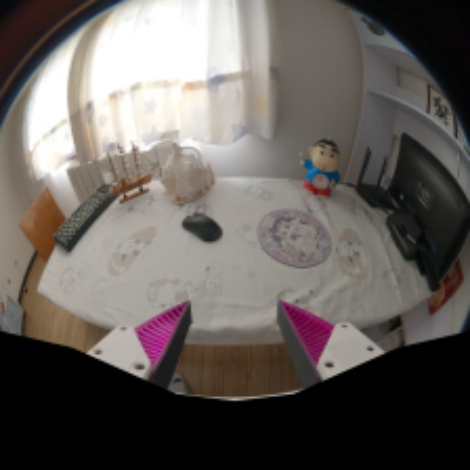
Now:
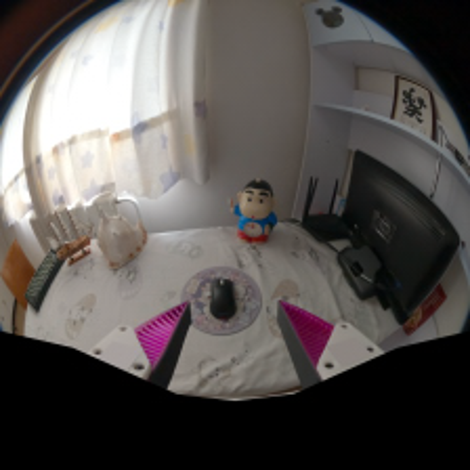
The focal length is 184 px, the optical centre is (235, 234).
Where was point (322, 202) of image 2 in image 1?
[371, 175]
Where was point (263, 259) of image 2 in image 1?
[328, 209]
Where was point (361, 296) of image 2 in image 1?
[406, 257]
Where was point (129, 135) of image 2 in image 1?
[202, 86]
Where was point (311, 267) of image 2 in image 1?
[367, 224]
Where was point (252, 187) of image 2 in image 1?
[325, 143]
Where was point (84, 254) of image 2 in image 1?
[141, 192]
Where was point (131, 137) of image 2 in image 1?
[205, 88]
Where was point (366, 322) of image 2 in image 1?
[409, 280]
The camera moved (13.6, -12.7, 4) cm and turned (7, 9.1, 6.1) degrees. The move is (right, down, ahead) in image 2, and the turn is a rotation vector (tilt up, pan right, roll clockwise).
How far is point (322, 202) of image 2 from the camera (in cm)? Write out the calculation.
Same point in image 1: (371, 175)
Lens distortion: too large to triangulate
Depth ≈ 98.8 cm
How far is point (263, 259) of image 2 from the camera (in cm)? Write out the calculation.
Same point in image 1: (328, 209)
Lens distortion: too large to triangulate
Depth ≈ 61.3 cm
